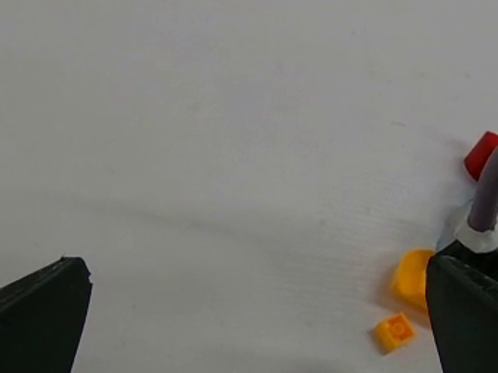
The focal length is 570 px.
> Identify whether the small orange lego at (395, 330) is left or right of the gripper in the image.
The answer is right.
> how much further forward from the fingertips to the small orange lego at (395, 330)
About 6.2 cm.
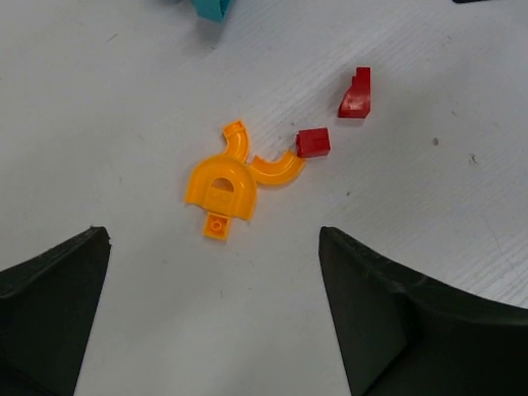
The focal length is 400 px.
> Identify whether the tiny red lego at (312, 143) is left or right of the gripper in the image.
The answer is right.
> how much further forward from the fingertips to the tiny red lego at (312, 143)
About 11.2 cm.
